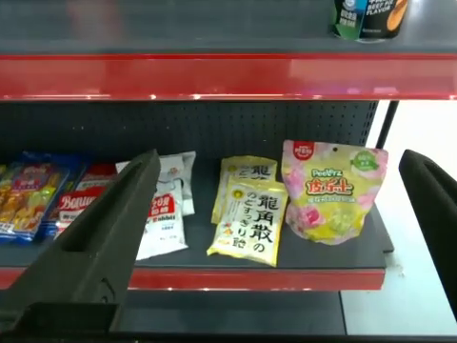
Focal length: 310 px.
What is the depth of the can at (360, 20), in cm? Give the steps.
Real size ≈ 5.7 cm
Edge pixels: (332, 20), (402, 20)
Size in the image = 402 − 332 = 70 px
Distance from the camera = focal length × real size ÷ size in the image = 310 × 5.7 ÷ 70 = 25.2 cm
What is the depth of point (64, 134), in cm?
72.7
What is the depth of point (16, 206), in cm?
64.6
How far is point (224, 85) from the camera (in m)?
0.272
